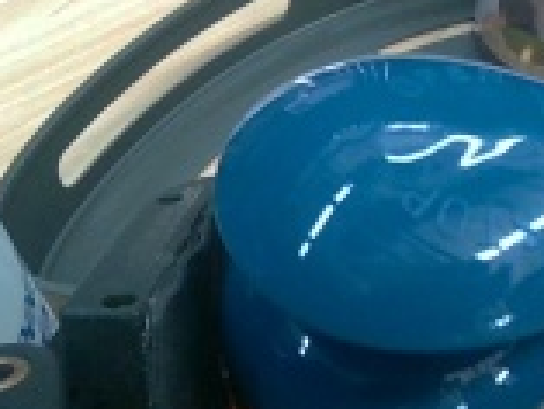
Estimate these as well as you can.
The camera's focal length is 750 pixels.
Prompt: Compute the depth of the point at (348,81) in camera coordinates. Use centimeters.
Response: 6.3 centimeters

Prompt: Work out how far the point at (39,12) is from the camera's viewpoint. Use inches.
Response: 13.0 inches

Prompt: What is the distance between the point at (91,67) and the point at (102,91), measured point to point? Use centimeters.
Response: 6.8 centimeters

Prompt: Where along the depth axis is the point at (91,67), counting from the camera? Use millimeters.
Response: 305 millimeters

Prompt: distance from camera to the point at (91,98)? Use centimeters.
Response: 23.9 centimeters

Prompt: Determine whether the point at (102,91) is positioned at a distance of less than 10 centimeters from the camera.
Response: No

